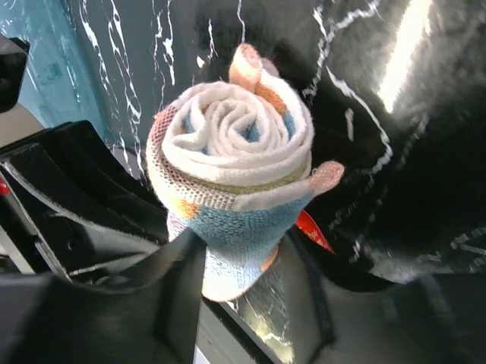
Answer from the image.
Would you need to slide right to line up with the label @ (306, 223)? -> Yes
